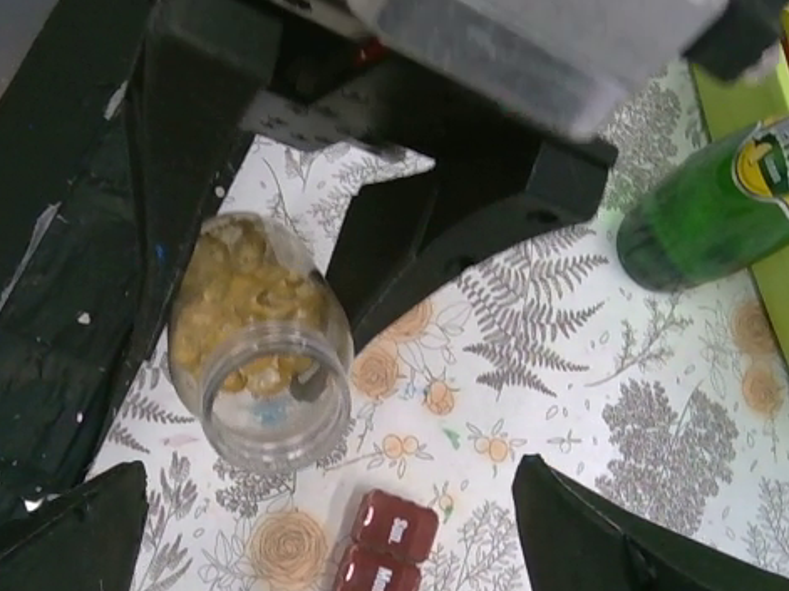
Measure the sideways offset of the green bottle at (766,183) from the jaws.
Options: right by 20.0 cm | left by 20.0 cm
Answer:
right by 20.0 cm
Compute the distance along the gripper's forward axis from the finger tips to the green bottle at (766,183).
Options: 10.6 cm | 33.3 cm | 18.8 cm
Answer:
18.8 cm
